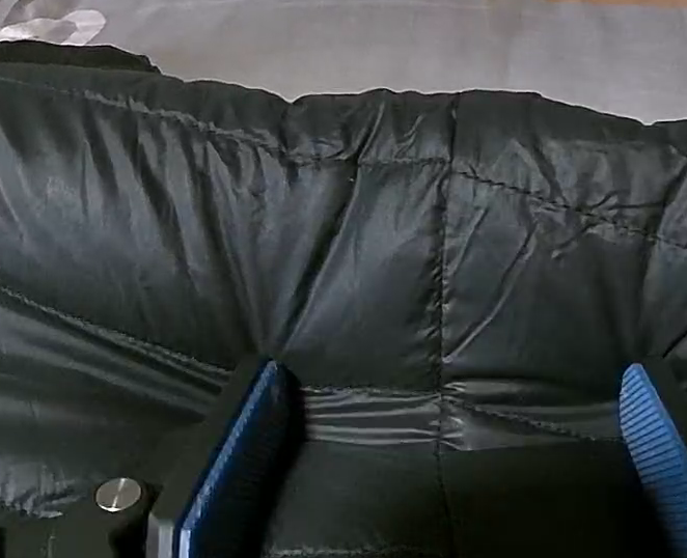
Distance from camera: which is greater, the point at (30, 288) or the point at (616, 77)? point at (616, 77)
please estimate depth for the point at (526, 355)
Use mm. 113
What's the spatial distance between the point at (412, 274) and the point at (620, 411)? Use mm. 47
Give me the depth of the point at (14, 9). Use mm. 329
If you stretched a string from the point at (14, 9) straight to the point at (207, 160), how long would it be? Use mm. 304
